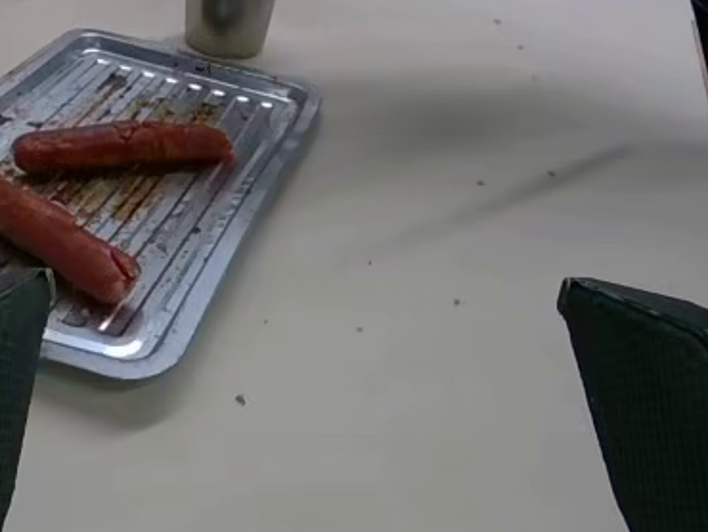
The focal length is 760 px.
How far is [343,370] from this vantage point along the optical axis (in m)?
0.244

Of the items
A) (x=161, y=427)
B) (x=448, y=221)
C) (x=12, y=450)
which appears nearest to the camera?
(x=12, y=450)

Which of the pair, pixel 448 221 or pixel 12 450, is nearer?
pixel 12 450

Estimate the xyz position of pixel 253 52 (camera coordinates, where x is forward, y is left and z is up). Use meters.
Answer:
(0.434, 0.059, 0.125)

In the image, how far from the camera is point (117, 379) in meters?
0.203

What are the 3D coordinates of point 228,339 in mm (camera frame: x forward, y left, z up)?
(241, 41, -24)

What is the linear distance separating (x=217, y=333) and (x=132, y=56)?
210mm

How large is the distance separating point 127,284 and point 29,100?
0.512 ft

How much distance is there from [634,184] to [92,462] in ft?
0.998

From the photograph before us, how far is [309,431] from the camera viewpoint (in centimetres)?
22.1

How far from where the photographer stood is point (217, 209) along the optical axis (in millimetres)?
289

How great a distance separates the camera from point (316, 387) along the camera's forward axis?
23.6cm

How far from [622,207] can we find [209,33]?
240 millimetres

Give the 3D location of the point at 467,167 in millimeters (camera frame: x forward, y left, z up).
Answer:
(371, -53, 47)

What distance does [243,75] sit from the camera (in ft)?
1.252

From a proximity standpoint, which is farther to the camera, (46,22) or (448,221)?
(46,22)

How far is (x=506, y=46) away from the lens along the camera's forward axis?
52.6 centimetres

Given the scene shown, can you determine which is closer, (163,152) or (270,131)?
(163,152)

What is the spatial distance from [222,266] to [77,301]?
50 mm

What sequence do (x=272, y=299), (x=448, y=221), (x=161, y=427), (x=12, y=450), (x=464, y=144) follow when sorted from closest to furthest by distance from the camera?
(x=12, y=450) → (x=161, y=427) → (x=272, y=299) → (x=448, y=221) → (x=464, y=144)

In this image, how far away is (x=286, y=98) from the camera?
379 millimetres

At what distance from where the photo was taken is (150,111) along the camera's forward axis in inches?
13.57

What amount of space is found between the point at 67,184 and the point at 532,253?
0.626 ft
